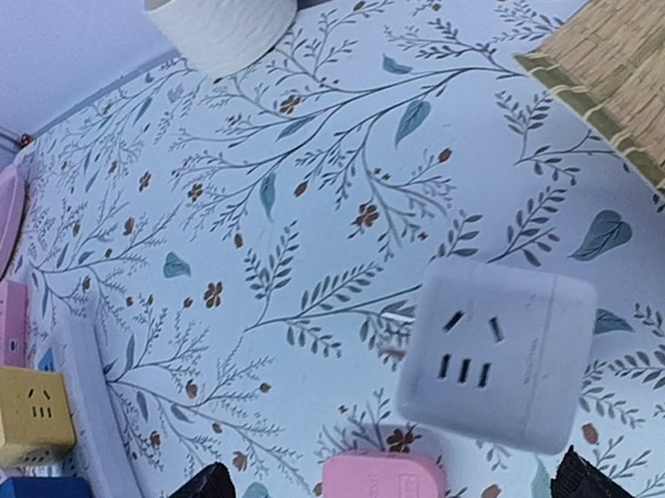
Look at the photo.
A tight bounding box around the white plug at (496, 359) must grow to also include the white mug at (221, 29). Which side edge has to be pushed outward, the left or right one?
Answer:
Left
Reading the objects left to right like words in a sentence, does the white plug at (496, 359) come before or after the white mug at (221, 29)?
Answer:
After
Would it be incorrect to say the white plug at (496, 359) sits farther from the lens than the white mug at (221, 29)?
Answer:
Yes
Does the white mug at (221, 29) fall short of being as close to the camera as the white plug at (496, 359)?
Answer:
Yes
